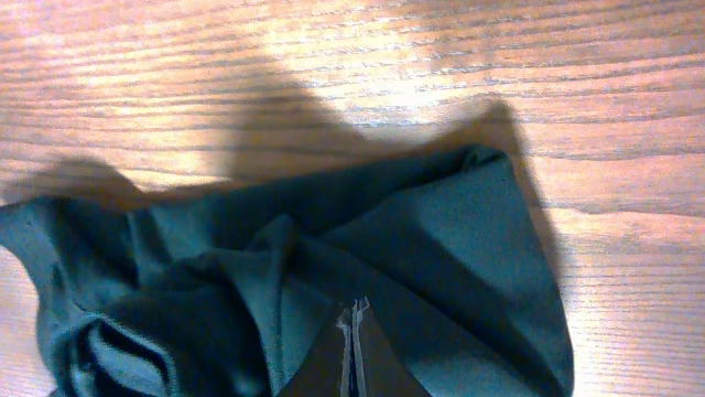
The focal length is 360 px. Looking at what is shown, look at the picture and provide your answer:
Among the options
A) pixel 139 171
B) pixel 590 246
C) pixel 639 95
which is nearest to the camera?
pixel 639 95

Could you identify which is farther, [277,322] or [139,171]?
[139,171]

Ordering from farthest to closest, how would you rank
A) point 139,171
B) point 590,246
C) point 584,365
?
point 139,171, point 584,365, point 590,246

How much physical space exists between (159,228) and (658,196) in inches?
10.45

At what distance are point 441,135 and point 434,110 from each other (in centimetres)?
1.2

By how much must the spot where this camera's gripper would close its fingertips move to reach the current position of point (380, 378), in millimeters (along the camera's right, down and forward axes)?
(5, -5, -36)

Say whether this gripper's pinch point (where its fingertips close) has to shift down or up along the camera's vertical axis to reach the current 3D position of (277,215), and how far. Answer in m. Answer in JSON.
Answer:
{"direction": "up", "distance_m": 0.024}

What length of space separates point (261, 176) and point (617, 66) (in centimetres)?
17.7

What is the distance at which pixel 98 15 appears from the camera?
0.195 metres

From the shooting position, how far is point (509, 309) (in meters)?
0.167

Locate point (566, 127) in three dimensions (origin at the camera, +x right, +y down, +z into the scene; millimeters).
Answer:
(98, -31, 160)

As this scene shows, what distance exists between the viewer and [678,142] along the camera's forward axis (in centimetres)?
15.2

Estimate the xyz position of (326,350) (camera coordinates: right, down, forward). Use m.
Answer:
(-0.004, 0.030, 0.069)

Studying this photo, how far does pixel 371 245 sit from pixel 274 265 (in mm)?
48

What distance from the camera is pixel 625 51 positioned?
0.146 meters

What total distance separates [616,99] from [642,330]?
12.1 centimetres

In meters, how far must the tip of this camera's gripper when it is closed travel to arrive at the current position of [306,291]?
0.065

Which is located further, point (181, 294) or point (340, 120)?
point (340, 120)

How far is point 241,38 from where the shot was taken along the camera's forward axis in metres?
0.181

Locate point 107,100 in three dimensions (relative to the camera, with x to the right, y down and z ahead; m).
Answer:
(-0.145, -0.057, 0.212)

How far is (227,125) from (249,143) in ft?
0.053

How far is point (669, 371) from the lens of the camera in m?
0.187

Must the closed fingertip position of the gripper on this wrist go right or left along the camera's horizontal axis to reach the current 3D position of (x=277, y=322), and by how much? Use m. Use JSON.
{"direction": "left", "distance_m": 0.031}

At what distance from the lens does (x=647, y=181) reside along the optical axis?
0.159 m

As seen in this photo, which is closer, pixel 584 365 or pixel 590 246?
pixel 590 246

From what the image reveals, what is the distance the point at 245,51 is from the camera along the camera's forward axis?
18.3 centimetres

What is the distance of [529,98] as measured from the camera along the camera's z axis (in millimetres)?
160
